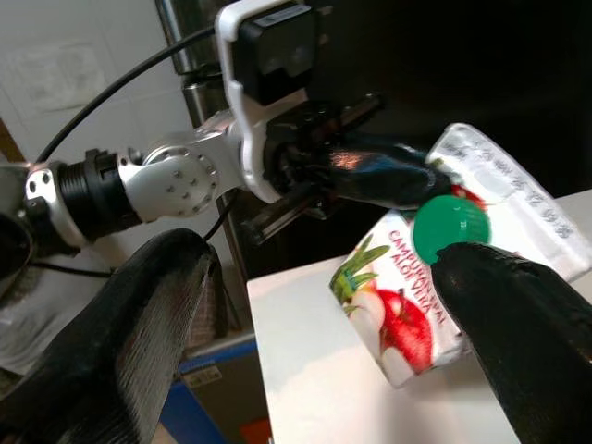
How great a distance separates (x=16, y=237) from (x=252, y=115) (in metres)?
0.16

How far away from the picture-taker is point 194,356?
38.7cm

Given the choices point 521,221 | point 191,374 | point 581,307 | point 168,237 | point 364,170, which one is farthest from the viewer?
point 191,374

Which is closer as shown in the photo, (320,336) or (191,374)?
(320,336)

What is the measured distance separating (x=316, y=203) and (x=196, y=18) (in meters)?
0.24

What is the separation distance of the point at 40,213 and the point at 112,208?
0.04m

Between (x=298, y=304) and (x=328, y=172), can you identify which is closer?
(x=328, y=172)

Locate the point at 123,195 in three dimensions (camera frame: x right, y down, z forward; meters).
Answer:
(-0.114, -0.015, 0.251)

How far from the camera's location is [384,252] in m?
0.20

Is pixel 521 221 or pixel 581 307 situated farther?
pixel 521 221

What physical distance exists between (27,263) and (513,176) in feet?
0.93

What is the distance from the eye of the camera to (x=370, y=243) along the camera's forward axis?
0.20m

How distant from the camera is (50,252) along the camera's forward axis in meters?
0.25

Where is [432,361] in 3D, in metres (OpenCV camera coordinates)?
(0.065, 0.067, 0.174)

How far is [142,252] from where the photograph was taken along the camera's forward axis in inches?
3.21

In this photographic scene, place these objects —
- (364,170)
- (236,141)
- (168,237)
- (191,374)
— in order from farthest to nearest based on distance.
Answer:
(191,374) > (236,141) > (364,170) > (168,237)

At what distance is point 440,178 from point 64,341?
0.14m

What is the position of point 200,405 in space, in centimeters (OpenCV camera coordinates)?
(-10.6, 21.3, 42.3)

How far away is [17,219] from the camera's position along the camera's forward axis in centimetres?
23.1

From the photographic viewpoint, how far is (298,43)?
7.64 inches

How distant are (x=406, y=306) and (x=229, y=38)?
0.517ft

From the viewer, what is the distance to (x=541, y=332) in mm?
65

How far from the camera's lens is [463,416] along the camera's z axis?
7.92 inches
